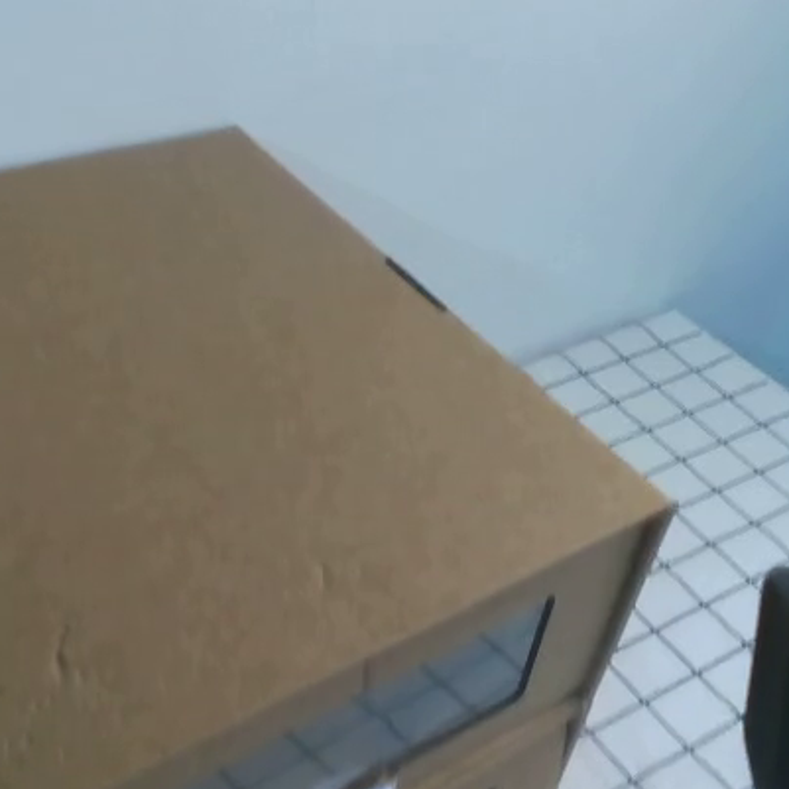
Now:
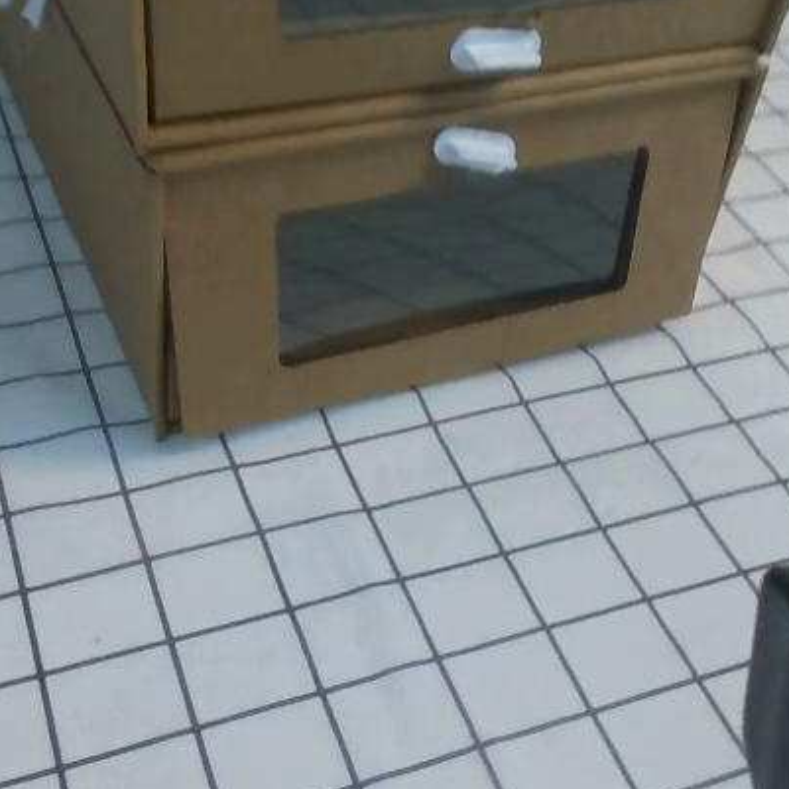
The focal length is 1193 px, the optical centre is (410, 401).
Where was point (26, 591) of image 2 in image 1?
out of view
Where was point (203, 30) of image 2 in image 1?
out of view
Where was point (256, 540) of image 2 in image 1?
out of view
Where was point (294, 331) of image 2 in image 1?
out of view
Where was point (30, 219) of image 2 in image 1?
out of view
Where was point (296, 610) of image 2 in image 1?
out of view
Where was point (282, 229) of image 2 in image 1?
out of view
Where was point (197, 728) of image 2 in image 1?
out of view
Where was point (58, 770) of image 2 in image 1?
out of view
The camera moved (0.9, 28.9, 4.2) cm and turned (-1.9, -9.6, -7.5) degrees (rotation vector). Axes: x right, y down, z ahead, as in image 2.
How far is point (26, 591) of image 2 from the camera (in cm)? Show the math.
In image 1: out of view, so can't triangulate
Depth: about 45.9 cm
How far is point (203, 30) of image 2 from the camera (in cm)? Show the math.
In image 1: out of view, so can't triangulate
Depth: about 40.7 cm
